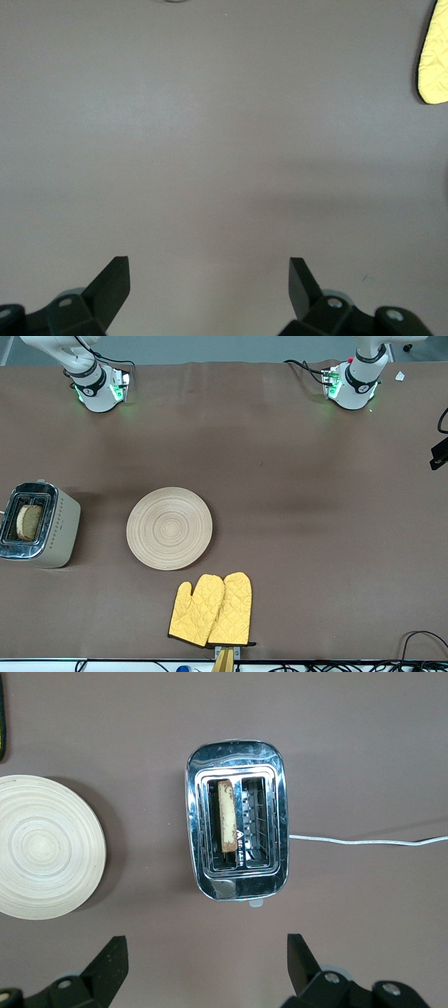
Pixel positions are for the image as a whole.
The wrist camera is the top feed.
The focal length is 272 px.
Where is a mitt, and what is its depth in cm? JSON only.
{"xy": [435, 59], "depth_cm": 56.5}
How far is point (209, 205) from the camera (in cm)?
63.2
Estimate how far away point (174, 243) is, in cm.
64.7
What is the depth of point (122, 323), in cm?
68.0
